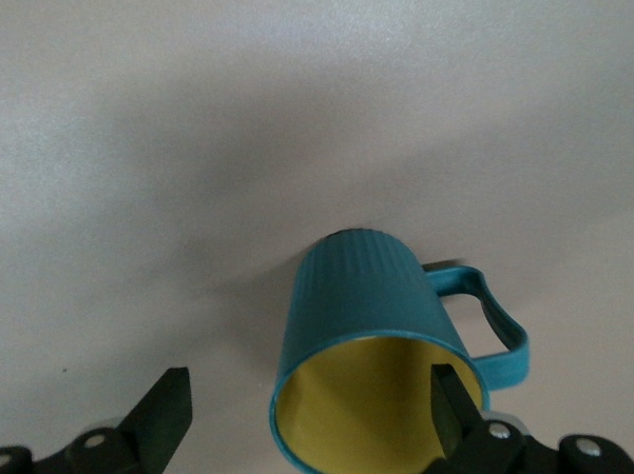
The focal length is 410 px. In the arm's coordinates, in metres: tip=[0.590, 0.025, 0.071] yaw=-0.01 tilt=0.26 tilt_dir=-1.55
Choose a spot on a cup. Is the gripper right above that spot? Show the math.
Cup: at (353, 285)
Going straight down, the gripper lands at: (318, 275)
Gap right in the picture ≈ 0.017 m
Gap up in the picture ≈ 0.028 m, ignoring height (the point only appears below the landing spot because of the viewpoint)
Picture right, in the arm's axes = (cos(yaw), sin(yaw)) = (cos(-0.01), sin(-0.01)) = (1.000, -0.010)
Picture up, in the arm's axes = (-sin(yaw), cos(yaw)) = (0.010, 1.000)
Move = gap right · picture right + gap up · picture up = 0.017 · (1.000, -0.010) + 0.028 · (0.010, 1.000) = (0.017, 0.028) m
Target = tip + move = (0.590, 0.025) + (0.017, 0.028) = (0.607, 0.053) m
Distance to move = √(0.017² + 0.028²) = 0.033 m
Lined up (within 0.02 m)? 0.033 ≥ 0.02, so no
